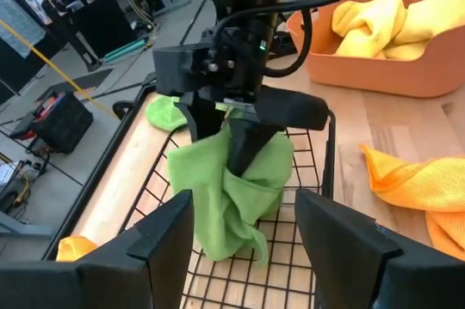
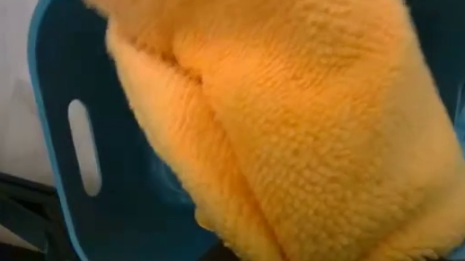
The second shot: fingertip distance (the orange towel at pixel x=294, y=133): 5.7cm
